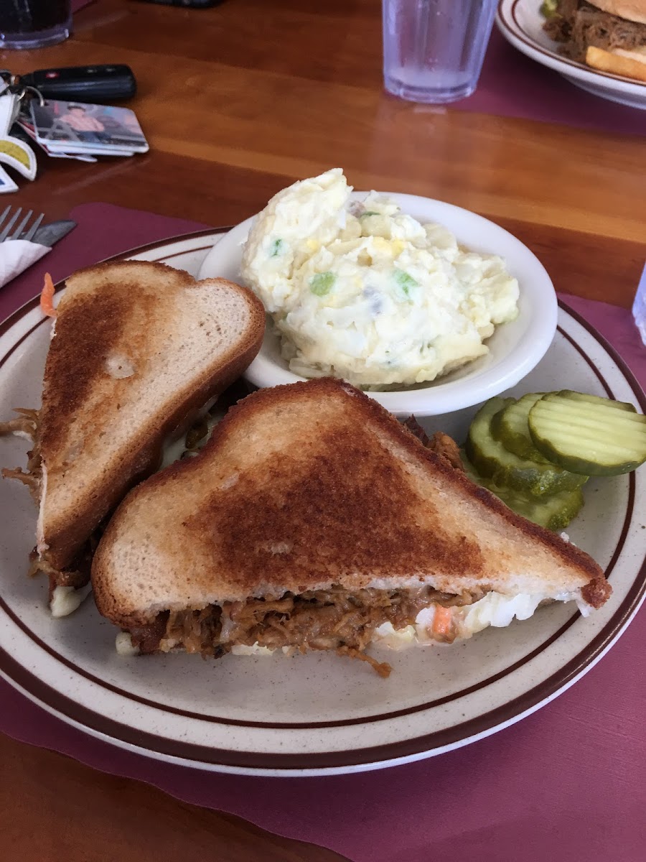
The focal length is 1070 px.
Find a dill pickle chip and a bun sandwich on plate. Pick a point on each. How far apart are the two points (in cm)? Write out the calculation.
Dill pickle chip: at (511, 462), depth ≈ 33.9 cm
Bun sandwich on plate: at (324, 541), depth ≈ 29.8 cm
Offset across the image ≈ 6.3 cm
Depth offset = 33.9 - 29.8 = 4.1 cm
Straight-line distance = sqrt(offset across the image^2 + depth offset^2) = sqrt(6.3^2 + 4.1^2) = 7.5 cm
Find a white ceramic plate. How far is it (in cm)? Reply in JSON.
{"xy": [468, 378], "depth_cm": 35.5}
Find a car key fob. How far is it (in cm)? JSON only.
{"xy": [85, 82], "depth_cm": 53.9}
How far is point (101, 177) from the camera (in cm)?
50.1
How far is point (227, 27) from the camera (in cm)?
66.1
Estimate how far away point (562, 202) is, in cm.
48.1
